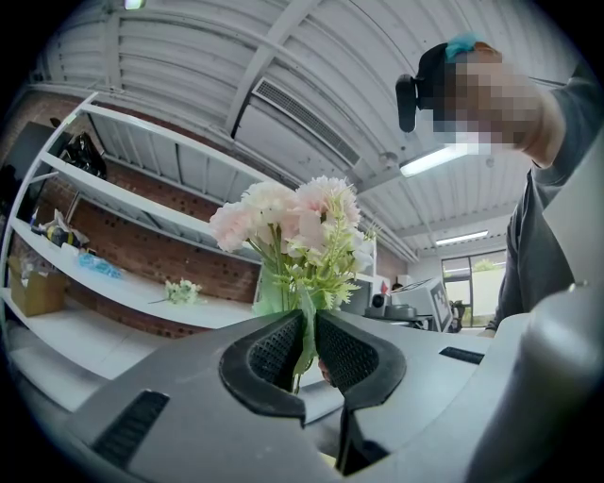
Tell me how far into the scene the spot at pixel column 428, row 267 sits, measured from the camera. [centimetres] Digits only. 360.4
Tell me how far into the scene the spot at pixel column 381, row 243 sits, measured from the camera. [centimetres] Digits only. 315.2
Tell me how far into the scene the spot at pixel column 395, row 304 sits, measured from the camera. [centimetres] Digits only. 14.8
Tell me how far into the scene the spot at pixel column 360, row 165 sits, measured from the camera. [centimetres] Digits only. 172.8
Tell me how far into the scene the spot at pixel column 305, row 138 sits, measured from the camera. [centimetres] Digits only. 125.3
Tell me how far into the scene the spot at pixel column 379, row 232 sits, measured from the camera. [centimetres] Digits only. 251.4
